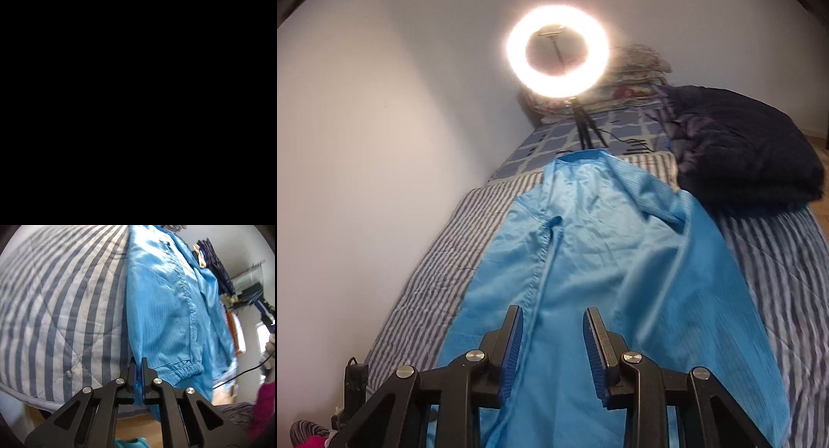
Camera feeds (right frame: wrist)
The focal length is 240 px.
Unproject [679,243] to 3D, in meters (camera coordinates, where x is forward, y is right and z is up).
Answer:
(0.307, 0.183, -0.024)

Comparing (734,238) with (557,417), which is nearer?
(557,417)

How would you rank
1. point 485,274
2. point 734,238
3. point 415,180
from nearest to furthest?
1. point 734,238
2. point 485,274
3. point 415,180

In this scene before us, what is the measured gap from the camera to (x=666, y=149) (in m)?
0.590

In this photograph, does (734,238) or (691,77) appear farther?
(691,77)

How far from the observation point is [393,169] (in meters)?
0.516

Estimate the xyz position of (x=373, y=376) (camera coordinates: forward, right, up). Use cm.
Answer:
(33.4, -41.4, -33.2)

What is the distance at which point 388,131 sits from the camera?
48.9cm

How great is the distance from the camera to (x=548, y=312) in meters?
0.325

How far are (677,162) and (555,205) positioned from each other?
275mm

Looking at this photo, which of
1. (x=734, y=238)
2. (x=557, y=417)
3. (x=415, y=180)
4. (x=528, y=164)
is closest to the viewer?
(x=557, y=417)

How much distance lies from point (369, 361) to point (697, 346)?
67.0 centimetres

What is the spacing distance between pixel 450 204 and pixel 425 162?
16.5 cm

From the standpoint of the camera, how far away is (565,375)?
24.5cm

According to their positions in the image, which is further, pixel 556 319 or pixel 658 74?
pixel 658 74

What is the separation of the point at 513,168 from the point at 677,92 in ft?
2.081

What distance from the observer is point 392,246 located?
506 millimetres

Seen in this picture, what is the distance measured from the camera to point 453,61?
26.91 inches

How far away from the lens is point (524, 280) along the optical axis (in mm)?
386

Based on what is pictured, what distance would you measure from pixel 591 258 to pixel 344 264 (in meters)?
0.535

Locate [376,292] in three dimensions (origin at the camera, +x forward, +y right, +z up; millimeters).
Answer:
(445, -435, -155)

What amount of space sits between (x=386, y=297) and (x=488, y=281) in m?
0.319

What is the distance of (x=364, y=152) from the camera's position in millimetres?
431
